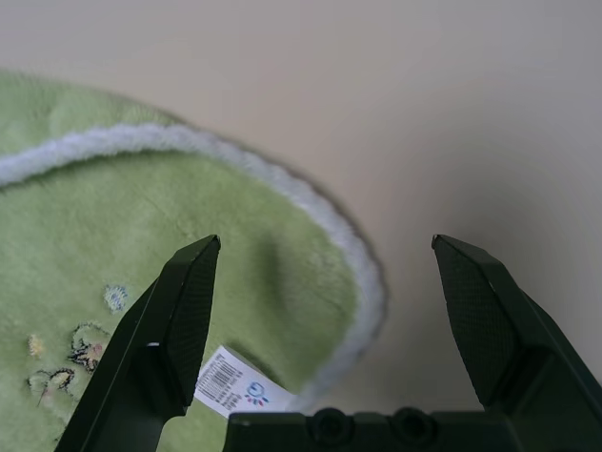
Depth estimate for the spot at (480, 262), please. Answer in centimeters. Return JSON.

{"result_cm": 10.0}

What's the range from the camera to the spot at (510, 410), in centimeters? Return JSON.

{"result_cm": 8.6}

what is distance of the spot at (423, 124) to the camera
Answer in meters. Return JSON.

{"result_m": 0.163}

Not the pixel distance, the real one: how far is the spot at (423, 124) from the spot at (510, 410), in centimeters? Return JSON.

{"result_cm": 11.6}

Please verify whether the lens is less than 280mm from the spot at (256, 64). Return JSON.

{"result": true}

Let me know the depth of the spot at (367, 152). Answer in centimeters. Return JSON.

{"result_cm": 16.6}

